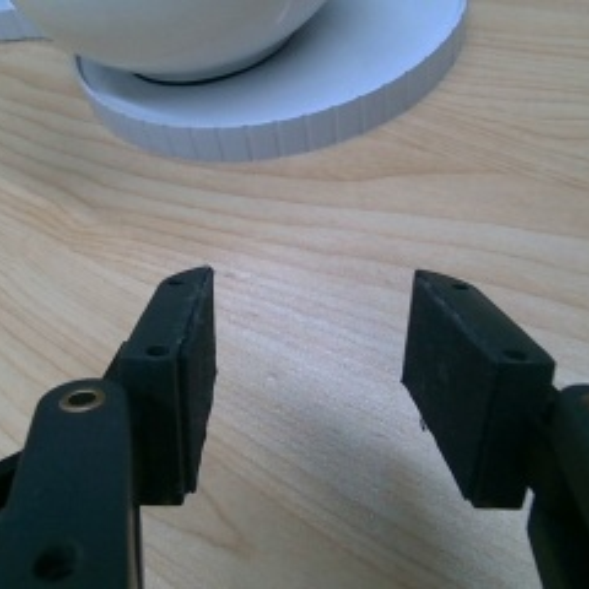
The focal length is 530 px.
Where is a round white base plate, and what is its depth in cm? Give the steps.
Position in the image: (369, 55)
Opposite edges: (107, 123), (459, 44)
Size in the image = √((459 − 107)² + (123 − 44)²) = 361 px
Actual size ≈ 13.7 cm
Distance from the camera = focal length × actual size / size in the image = 530 × 13.7 / 361 = 20.1 cm
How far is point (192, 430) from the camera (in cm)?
8.1
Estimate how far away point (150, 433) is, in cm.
7.8
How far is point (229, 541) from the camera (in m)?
0.12
